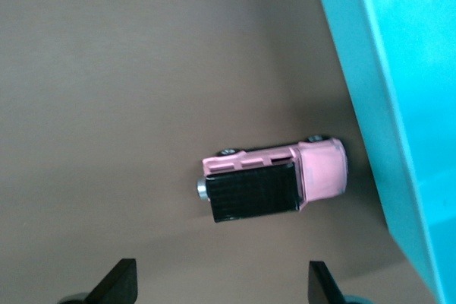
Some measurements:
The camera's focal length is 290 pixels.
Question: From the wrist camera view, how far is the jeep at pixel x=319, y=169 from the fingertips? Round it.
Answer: 12 cm

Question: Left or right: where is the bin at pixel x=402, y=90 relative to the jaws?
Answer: right

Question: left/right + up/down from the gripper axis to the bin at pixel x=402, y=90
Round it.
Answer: right by 15 cm and up by 11 cm

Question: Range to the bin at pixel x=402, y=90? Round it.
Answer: 26 cm

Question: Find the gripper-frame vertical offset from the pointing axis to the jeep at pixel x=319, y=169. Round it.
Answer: up by 4 cm

